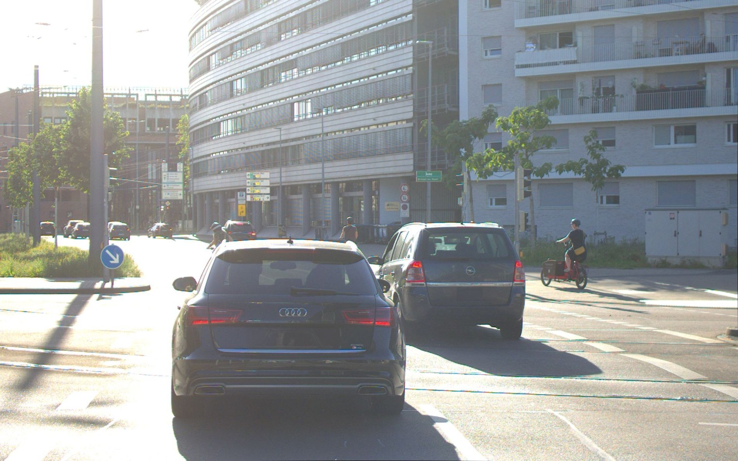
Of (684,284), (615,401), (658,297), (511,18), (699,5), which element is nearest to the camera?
(615,401)

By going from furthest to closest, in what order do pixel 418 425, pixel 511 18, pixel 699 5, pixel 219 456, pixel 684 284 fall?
1. pixel 511 18
2. pixel 699 5
3. pixel 684 284
4. pixel 418 425
5. pixel 219 456

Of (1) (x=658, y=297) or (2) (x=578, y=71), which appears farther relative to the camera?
(2) (x=578, y=71)

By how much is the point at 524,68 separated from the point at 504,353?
59299 millimetres

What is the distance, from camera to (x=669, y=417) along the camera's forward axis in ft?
37.1

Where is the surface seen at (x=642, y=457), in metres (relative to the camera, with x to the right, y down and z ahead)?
(1.90, 1.59, 9.08)

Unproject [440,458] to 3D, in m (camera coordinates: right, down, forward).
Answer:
(0.51, 1.60, 9.08)

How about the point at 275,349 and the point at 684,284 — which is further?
the point at 684,284

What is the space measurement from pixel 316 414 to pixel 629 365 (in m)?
6.43

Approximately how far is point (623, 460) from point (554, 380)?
17.4 ft

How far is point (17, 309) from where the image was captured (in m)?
25.0

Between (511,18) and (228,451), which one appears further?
(511,18)

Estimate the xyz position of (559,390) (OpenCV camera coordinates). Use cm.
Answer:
(193, 164, 1319)

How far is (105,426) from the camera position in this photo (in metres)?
10.4

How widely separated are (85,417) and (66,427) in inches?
29.2

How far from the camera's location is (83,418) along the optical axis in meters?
11.0

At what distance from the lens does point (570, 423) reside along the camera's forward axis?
10.7m

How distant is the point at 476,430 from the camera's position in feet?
33.8

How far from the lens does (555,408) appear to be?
38.6 ft

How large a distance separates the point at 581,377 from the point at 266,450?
5840 millimetres

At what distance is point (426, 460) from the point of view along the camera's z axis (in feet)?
29.4

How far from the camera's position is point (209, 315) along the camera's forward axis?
959cm

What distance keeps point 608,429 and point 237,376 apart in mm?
3141
